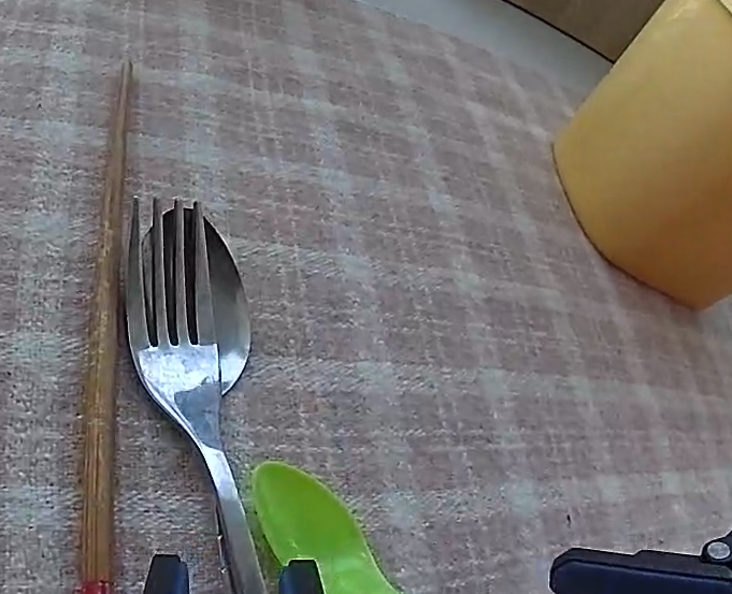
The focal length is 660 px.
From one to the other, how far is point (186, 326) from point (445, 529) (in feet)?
0.300

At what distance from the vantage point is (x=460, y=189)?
0.276 m

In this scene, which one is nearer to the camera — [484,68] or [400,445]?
[400,445]

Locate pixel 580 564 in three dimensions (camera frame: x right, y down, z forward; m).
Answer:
(0.061, 0.069, 0.163)

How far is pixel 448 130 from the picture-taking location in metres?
0.301

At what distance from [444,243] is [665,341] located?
14.0 centimetres

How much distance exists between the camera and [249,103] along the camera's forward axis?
23.9 centimetres

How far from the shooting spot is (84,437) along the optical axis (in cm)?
13.7

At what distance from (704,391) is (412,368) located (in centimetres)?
19.2

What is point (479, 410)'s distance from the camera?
0.211 meters

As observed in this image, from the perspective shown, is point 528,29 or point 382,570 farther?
point 528,29

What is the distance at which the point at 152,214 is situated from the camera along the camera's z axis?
0.550ft

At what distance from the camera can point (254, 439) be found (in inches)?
6.42

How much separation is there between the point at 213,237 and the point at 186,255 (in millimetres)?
10

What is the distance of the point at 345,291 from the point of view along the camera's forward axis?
20.9 centimetres

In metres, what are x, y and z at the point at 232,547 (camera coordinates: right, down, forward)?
(-0.029, 0.057, 0.140)

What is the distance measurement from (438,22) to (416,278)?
228mm

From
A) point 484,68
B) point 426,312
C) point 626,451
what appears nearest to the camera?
point 426,312

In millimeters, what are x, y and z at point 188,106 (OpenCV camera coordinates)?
(-59, -68, 221)

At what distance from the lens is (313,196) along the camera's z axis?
0.226 metres

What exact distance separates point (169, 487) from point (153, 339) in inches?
1.46

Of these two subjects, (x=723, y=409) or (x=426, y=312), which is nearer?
(x=426, y=312)

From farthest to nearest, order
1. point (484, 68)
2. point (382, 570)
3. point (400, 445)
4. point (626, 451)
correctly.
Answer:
point (484, 68), point (626, 451), point (400, 445), point (382, 570)
